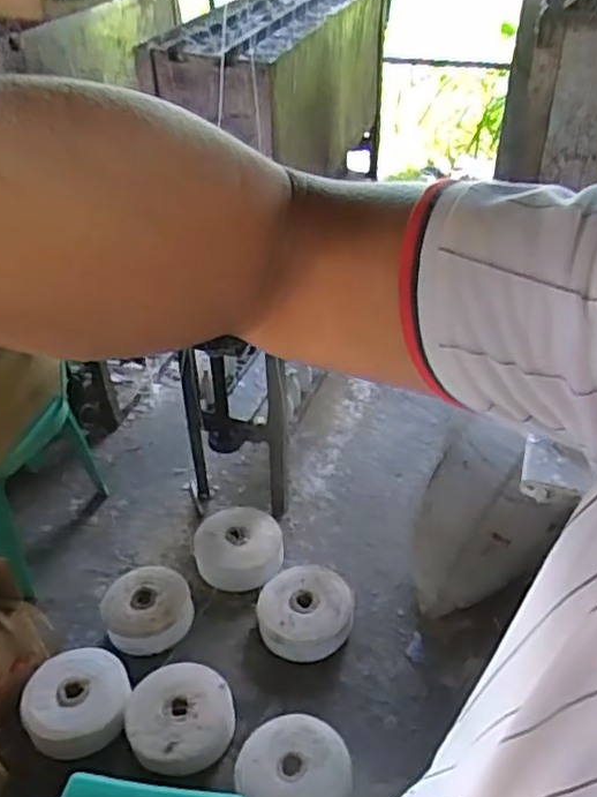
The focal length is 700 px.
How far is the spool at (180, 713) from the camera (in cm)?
146.2
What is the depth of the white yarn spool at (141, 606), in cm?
161.1
